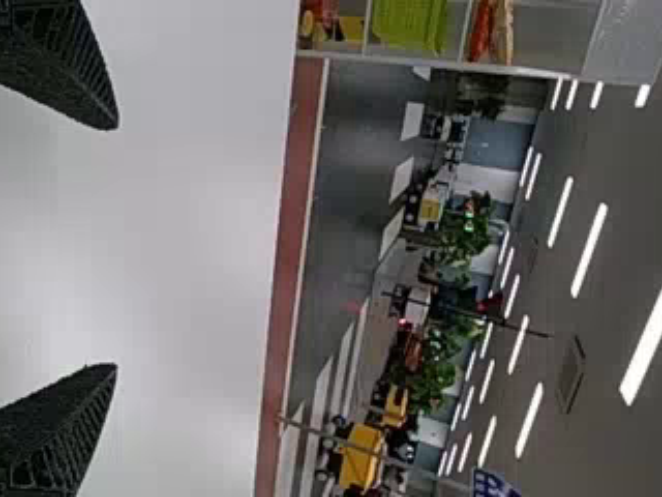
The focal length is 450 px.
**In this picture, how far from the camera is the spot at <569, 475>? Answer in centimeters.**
It's 474.5 centimeters away.

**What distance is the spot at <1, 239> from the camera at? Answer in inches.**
Somewhere near 8.4 inches.

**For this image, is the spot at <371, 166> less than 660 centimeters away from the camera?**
Yes

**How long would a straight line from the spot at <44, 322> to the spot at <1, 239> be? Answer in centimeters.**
Around 6.1 centimeters, point to point.

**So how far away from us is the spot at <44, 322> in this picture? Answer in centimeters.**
The spot at <44, 322> sits about 25.0 centimeters away.

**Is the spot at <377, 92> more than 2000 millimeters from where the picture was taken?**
Yes

